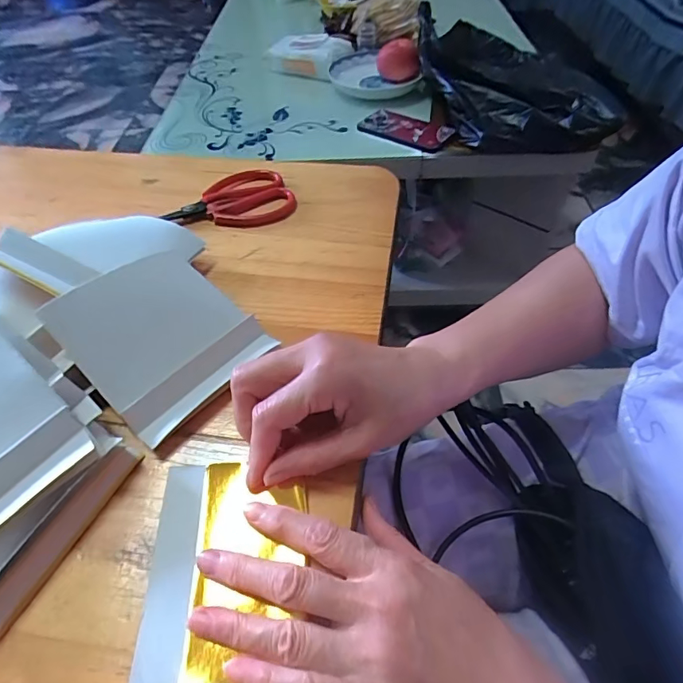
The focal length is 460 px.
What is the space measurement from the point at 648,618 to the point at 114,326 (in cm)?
39.4

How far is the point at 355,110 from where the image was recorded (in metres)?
0.883

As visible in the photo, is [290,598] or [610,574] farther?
[610,574]

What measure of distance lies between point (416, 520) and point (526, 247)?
0.876 metres

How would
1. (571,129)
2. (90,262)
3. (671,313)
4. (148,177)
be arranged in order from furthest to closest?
1. (571,129)
2. (148,177)
3. (90,262)
4. (671,313)

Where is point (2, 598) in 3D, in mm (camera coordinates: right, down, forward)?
(-181, 137, 246)

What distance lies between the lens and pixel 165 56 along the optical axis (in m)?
2.419

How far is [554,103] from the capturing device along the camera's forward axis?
0.777m

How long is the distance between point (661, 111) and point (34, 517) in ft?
5.589

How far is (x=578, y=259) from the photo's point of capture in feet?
1.261

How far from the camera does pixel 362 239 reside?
1.436 ft

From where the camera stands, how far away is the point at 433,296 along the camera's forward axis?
3.441 ft

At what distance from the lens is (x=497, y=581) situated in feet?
1.209

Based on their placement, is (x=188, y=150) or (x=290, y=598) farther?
(x=188, y=150)

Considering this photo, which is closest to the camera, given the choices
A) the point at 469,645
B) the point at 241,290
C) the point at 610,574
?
the point at 469,645

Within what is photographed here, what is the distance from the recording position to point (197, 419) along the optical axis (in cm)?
31.4

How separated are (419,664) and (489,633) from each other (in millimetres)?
43

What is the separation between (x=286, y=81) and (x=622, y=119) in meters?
0.674

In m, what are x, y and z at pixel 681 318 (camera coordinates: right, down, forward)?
(0.197, -0.014, 0.266)

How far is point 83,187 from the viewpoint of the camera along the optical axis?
49.9 centimetres

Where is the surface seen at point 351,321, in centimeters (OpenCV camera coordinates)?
(0.8, -1.6, 37.2)

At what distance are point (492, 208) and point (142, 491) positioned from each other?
96.0cm

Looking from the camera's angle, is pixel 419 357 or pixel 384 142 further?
pixel 384 142
